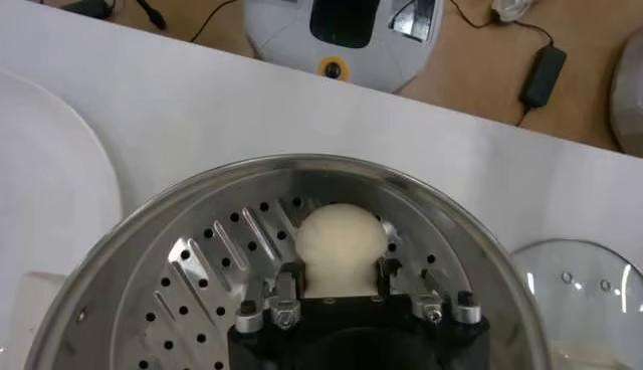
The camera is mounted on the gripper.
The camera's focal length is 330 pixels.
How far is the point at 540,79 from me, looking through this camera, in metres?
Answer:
About 1.141 m.
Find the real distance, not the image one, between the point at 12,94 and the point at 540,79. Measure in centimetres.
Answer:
About 137.1 cm.
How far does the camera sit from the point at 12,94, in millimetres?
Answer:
About 347 mm.
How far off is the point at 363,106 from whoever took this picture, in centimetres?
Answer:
About 39.6 cm.
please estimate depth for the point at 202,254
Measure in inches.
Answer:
About 9.6 in.
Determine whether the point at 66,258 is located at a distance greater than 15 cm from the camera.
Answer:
Yep.
